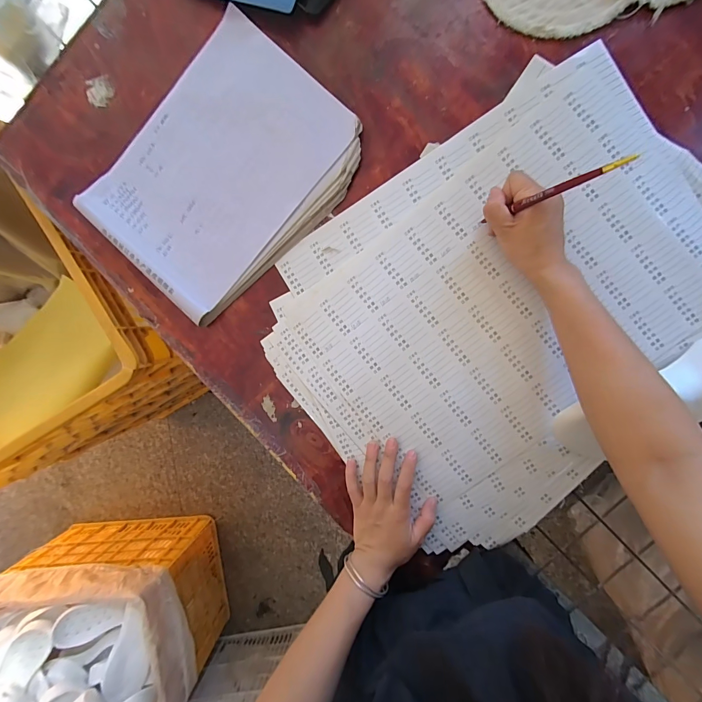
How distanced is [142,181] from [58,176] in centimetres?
13.6

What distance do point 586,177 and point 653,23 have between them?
26.9cm

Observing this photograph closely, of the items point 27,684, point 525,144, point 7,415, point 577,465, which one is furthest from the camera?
point 27,684

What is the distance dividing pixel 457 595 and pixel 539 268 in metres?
0.37

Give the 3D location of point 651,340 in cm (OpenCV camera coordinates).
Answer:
(34.4, -1.3, 37.9)

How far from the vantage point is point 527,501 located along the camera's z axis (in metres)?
0.42

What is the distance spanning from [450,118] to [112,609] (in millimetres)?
1465

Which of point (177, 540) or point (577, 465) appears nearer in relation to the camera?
point (577, 465)

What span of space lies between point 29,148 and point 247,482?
1.20 m

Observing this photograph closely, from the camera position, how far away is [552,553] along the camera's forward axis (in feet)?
4.11

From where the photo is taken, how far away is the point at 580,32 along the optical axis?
1.179ft

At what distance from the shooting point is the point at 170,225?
427 mm

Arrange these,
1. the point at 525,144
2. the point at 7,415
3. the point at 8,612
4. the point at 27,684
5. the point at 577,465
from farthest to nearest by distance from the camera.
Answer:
the point at 8,612 → the point at 27,684 → the point at 7,415 → the point at 577,465 → the point at 525,144

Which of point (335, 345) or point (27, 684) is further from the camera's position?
point (27, 684)

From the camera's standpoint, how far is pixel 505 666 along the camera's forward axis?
0.21m

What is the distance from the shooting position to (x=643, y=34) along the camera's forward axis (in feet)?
1.16

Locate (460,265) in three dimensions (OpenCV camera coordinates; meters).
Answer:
(0.130, -0.101, 0.395)

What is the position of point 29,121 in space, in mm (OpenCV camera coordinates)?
(-429, -307, 452)

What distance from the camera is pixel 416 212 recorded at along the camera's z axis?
398 millimetres

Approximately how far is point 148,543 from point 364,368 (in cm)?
131.2

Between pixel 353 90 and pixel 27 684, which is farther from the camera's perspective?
pixel 27 684

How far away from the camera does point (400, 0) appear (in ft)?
1.25

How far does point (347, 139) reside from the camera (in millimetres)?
389
